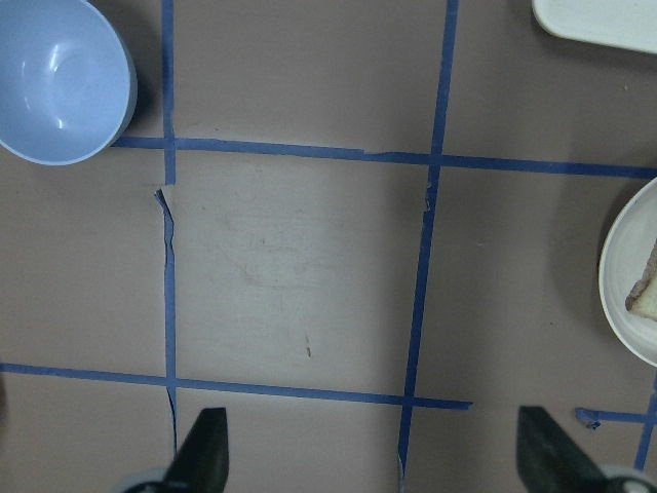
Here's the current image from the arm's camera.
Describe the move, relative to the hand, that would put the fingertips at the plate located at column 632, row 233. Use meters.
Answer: right: 0.255m; up: 0.040m; forward: 0.273m
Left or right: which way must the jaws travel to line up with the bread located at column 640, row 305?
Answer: right
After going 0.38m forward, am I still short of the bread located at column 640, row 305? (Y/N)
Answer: N
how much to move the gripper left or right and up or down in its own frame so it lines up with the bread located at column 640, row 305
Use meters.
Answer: right: 0.261m; down: 0.023m
